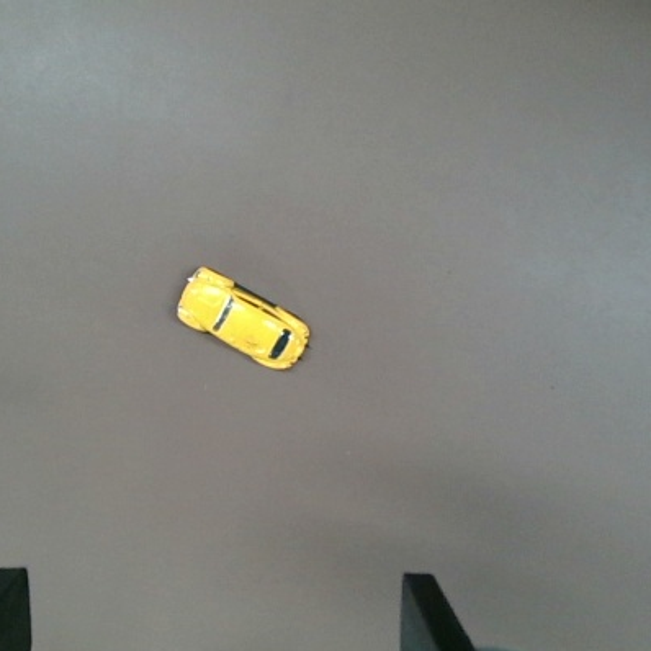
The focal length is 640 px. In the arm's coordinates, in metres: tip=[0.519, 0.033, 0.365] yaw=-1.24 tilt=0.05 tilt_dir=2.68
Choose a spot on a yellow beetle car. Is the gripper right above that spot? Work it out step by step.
Yellow beetle car: at (219, 308)
Spot straight below the gripper: (259, 365)
Offset right in the image ≈ -0.029 m
Offset up in the image ≈ 0.047 m
Image right, in the arm's axes = (cos(yaw), sin(yaw)) = (cos(-1.24), sin(-1.24)) = (0.325, -0.946)
Image up, in the arm's axes = (-sin(yaw), cos(yaw)) = (0.946, 0.325)
Move = offset right × image right + offset up × image up = -0.029 × (0.325, -0.946) + 0.047 × (0.946, 0.325) = (0.035, 0.043) m
Goal = tip + move = (0.519, 0.033) + (0.035, 0.043) = (0.554, 0.076) m
Distance to move = √(0.035² + 0.043²) = 0.055 m
Lined up (within 0.02 m)? 0.055 ≥ 0.02, so no
